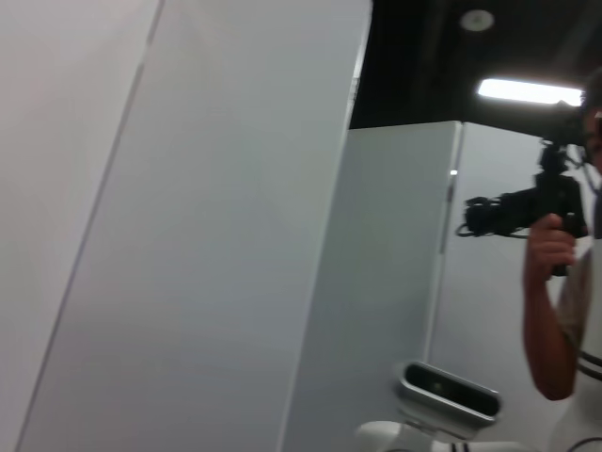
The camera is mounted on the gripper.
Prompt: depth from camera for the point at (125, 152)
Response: 38.6 inches.

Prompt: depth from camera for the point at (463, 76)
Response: 159.0 inches.

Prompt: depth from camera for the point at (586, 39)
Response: 143.9 inches.

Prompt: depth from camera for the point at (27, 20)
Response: 27.8 inches.

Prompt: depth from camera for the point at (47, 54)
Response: 29.8 inches.

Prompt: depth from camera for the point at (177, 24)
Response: 41.0 inches.

